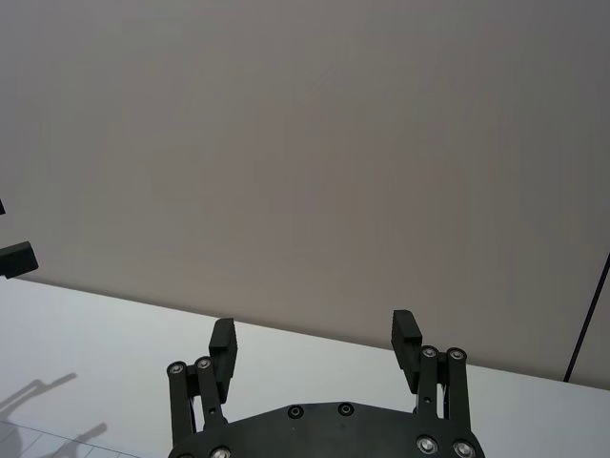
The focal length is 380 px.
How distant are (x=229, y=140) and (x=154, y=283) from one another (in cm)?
22.3

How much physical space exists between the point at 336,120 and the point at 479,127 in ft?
0.435

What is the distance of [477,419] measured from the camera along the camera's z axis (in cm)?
35.0

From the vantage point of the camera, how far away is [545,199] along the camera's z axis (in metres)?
0.350

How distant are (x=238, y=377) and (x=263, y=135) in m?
0.251

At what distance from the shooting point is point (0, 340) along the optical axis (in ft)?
1.368

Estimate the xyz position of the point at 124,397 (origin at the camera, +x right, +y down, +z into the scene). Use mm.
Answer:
(-174, 161, 354)

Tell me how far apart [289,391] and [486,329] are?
225mm

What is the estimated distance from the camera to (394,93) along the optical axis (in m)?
0.348

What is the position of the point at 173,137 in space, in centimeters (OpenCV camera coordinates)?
(-14.8, -10.2, 41.6)

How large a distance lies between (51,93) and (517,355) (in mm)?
608

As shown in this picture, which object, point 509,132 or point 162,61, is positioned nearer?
point 509,132

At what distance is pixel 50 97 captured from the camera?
432 millimetres

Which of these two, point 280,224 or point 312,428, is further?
point 280,224

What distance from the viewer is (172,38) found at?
378mm

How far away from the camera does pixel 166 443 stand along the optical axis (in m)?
0.314

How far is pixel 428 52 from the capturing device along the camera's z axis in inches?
12.90

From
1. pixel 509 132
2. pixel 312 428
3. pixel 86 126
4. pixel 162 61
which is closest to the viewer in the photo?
pixel 312 428

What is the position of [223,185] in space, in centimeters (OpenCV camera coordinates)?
(-9.4, -4.9, 42.2)

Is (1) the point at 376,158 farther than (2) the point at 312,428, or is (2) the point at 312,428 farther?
(1) the point at 376,158

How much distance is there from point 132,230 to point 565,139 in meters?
0.480

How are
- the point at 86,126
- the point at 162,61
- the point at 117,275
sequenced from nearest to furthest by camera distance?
the point at 162,61
the point at 86,126
the point at 117,275

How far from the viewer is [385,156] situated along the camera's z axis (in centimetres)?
37.0
